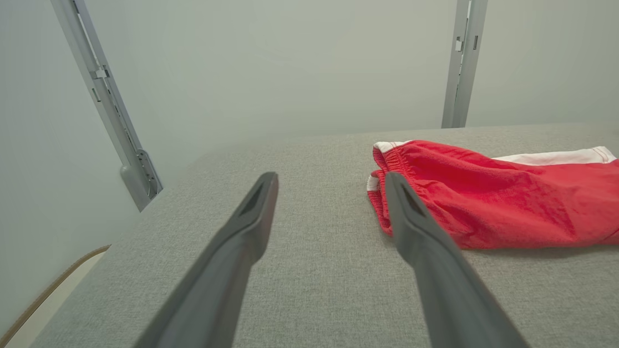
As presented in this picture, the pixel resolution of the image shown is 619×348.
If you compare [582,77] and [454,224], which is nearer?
[454,224]

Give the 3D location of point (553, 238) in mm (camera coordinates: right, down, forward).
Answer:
(209, 56, 221)

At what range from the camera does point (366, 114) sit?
2.655ft

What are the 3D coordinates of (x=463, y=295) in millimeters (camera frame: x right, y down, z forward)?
(36, 29, 62)

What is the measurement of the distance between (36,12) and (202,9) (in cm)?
34.1

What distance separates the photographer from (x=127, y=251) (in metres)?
0.324

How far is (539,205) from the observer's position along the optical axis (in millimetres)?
239

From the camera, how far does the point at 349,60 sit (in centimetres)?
73.3

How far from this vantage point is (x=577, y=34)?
0.650 meters

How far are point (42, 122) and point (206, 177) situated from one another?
1.364 ft

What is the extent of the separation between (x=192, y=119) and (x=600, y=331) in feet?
3.051

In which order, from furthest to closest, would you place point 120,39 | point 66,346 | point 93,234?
1. point 120,39
2. point 93,234
3. point 66,346

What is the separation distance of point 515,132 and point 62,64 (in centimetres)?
94.7

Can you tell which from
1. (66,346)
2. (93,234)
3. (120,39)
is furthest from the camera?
(120,39)

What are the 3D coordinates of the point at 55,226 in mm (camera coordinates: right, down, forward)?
(-537, 112, 573)

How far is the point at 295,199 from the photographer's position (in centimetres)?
34.9

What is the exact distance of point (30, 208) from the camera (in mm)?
524

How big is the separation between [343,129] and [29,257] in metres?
0.776

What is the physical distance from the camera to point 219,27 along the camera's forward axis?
0.710 metres

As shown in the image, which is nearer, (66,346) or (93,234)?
(66,346)

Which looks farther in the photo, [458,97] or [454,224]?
[458,97]

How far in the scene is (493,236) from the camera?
233mm

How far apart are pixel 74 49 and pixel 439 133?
33.11 inches
